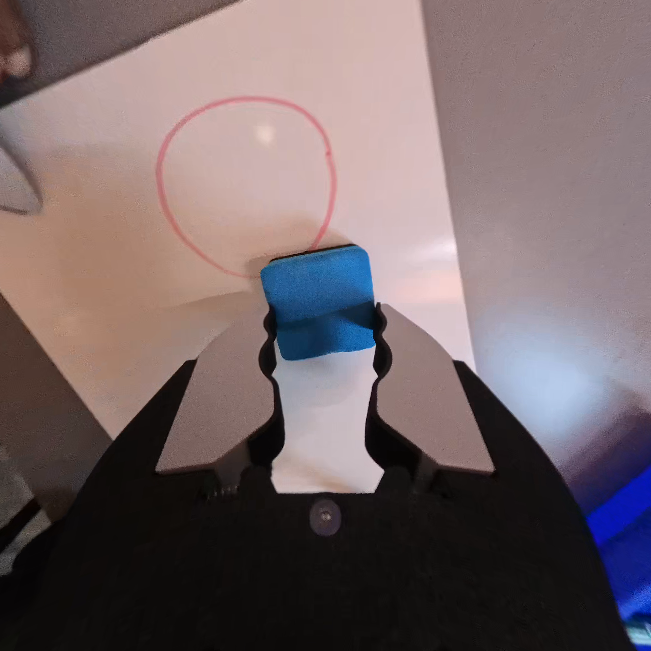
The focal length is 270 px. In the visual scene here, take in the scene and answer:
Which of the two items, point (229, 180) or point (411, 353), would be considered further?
point (229, 180)

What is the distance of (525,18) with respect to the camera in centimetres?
11.4

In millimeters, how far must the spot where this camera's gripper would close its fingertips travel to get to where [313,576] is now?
112

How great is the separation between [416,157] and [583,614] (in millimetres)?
152

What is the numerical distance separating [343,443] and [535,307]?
0.143 metres

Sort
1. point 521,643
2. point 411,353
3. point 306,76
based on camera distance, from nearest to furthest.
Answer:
point 521,643 → point 411,353 → point 306,76

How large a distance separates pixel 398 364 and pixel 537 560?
0.173 ft

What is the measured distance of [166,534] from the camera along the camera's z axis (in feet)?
0.155

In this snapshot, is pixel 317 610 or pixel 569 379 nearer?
pixel 317 610

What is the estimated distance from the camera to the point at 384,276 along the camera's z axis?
0.486ft

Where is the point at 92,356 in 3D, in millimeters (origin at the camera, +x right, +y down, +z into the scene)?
(-134, 18, 157)

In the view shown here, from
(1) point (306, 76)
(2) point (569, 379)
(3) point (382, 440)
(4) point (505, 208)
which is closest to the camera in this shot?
(3) point (382, 440)

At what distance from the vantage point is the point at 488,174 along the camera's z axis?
0.134 metres

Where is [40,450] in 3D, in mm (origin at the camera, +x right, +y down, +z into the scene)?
(-184, 81, 177)

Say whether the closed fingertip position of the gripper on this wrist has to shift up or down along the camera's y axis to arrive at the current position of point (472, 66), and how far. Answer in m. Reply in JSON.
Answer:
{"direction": "up", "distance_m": 0.105}

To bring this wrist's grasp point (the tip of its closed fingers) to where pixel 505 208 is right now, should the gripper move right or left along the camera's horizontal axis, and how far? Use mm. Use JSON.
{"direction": "right", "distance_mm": 92}

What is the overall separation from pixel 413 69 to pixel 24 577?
0.381m

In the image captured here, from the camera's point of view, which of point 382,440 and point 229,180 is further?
point 229,180

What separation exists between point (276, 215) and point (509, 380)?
170 mm

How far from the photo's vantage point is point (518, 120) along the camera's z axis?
126mm

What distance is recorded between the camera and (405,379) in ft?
0.277

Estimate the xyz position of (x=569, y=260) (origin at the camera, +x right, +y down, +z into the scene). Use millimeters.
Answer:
(133, -35, 149)

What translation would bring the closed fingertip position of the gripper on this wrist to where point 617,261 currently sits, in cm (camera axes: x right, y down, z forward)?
(16.1, -2.7, 0.6)

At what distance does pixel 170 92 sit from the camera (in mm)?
118

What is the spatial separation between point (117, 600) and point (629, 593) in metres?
0.282

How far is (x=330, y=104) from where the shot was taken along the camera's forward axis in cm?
12.2

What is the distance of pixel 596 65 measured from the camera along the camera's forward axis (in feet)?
0.396
